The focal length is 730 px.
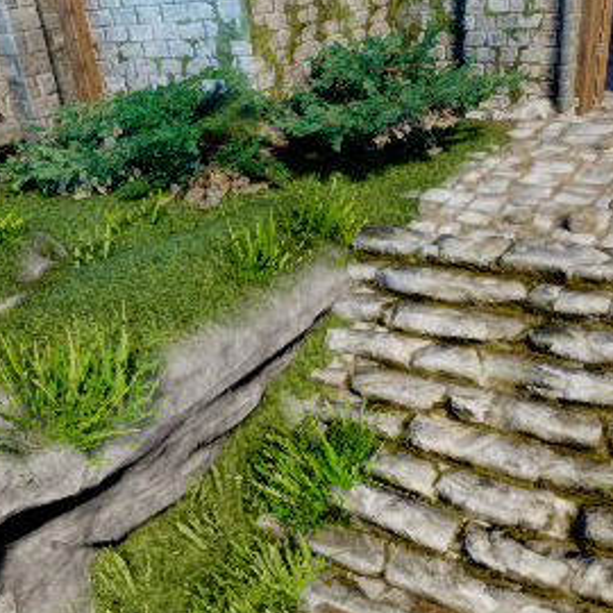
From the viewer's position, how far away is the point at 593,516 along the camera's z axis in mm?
5127

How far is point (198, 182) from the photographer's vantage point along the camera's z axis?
8.45 metres

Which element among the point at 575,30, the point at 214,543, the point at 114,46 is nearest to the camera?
the point at 214,543

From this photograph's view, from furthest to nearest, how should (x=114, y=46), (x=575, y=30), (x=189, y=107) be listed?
1. (x=114, y=46)
2. (x=575, y=30)
3. (x=189, y=107)

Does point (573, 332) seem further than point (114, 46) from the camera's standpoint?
No

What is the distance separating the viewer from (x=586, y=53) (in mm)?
9064

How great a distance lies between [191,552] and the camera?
19.2 feet

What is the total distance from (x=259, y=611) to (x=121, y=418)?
73.8 inches

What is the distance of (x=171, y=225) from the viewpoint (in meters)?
7.83

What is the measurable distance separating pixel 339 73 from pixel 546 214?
114 inches

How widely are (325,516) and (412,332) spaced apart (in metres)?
1.84

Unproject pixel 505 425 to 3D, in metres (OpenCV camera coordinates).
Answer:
(1.59, 0.98, 5.78)

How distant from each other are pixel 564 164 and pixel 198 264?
4.23 metres

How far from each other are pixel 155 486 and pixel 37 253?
2.57 metres

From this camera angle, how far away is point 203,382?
17.8 feet

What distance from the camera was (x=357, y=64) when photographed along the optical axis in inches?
320

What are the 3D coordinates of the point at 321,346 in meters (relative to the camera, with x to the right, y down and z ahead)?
(0.13, 0.40, 6.79)

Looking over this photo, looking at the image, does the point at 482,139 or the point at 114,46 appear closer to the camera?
the point at 482,139

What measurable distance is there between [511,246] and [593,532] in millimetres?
2791

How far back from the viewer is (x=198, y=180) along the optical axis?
8.40 m

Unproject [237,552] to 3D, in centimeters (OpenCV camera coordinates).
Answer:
(-54, 192, 544)

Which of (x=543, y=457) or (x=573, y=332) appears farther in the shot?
(x=573, y=332)

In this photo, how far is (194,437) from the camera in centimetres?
572
